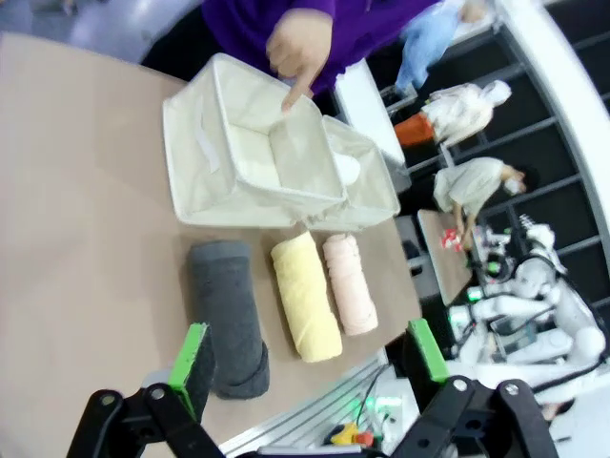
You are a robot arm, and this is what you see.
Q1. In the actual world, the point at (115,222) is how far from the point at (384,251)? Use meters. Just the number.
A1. 0.812

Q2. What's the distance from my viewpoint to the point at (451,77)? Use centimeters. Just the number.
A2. 393.5

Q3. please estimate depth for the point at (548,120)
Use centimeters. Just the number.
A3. 323.8

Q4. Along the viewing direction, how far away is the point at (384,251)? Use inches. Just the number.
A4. 40.9

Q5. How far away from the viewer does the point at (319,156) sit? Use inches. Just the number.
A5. 26.0

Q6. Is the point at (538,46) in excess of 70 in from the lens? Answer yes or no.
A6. yes

